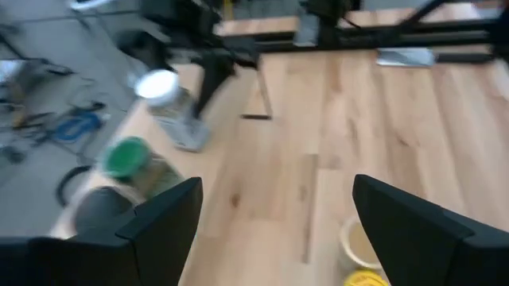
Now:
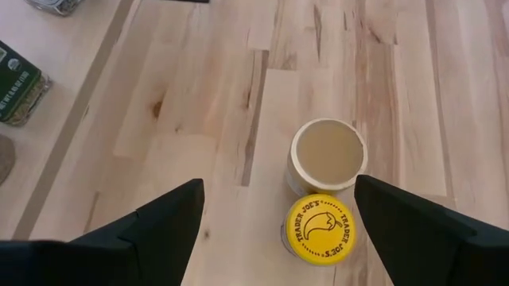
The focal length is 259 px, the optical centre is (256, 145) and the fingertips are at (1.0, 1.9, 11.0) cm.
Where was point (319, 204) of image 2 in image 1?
[365, 278]
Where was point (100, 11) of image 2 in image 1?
[217, 147]
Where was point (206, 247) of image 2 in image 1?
out of view
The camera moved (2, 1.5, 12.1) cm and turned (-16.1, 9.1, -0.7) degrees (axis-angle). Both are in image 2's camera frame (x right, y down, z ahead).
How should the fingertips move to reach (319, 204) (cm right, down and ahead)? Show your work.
Same point in image 1: (365, 278)
Lens distortion: small
With the camera's turn undone = (365, 278) rotated by (16.1, -9.1, 0.7) degrees = (311, 193)
Disparity in y = 193 - 204 = -11 px
Pixels from centre = 193 - 145 = 48 px
Depth = (focal length * move down - pixels from centre * move ahead) / disparity = (259 * 1.5 - 48 * 12.1) / (-11) = (388.5 - 580.8) / (-11) = -192.3 / (-11) = 17.5 cm
Right of the camera = (x - centre x) * depth / focal length = (319 - 256) * 17.5 / 259 = 4.3 cm
Down from the camera = (y - centre y) * depth / focal length = (204 - 145) * 17.5 / 259 = 4.0 cm
Offset = (right, down, depth) - fingertips = (4.3, 4.0, 17.5) - (1.0, 1.9, 11.0) = (3.3, 2.1, 6.5) cm
If I closed now, would that point be between the fingertips? no
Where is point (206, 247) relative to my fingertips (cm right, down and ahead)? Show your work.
Same point in image 1: out of view, so can't triangulate
Depth ~ 28.0 cm
Right of the camera = (x - centre x) * depth / focal length = (206 - 256) * 28.0 / 259 = -5.4 cm
Down from the camera = (y - centre y) * depth / focal length = (247 - 145) * 28.0 / 259 = 11.0 cm
Offset = (right, down, depth) - fingertips = (-5.4, 11.0, 28.0) - (1.0, 1.9, 11.0) = (-6.4, 9.1, 17.0) cm
If I closed now, would that point be between the fingertips? no
